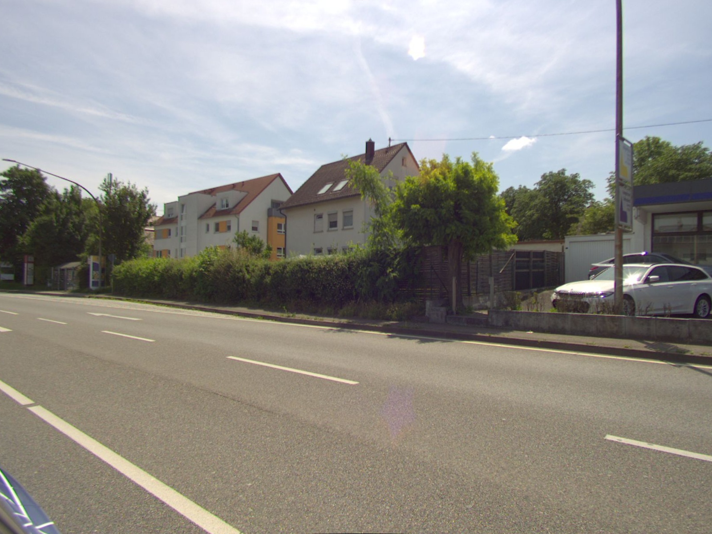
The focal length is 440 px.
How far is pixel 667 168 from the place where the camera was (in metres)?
36.2

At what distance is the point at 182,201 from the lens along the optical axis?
57.3 metres

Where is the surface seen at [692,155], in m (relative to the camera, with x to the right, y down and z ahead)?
(26.94, -8.65, 35.23)

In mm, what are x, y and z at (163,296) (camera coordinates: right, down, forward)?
(-11749, 1744, 27304)

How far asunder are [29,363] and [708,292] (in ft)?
49.6

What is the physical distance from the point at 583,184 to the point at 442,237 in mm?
37025

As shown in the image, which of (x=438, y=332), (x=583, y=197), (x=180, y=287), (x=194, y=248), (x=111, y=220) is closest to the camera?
(x=438, y=332)

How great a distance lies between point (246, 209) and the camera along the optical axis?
50683 millimetres

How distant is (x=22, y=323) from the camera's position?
15028mm

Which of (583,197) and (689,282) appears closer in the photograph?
(689,282)

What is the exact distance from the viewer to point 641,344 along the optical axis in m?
7.75

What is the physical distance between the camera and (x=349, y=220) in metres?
34.7

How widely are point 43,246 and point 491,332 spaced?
48215 millimetres

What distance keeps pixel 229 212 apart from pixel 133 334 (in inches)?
1632

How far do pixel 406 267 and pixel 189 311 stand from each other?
36.4 ft

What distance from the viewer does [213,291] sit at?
68.2 ft

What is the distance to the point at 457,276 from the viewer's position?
12155mm

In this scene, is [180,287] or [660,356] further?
[180,287]

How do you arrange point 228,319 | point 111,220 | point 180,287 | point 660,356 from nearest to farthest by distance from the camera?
point 660,356
point 228,319
point 180,287
point 111,220

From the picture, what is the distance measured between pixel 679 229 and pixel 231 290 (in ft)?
61.1

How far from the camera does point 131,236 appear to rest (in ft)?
127

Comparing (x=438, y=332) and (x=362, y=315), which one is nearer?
(x=438, y=332)

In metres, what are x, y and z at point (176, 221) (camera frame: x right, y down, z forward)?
(-23.78, -5.83, 59.19)
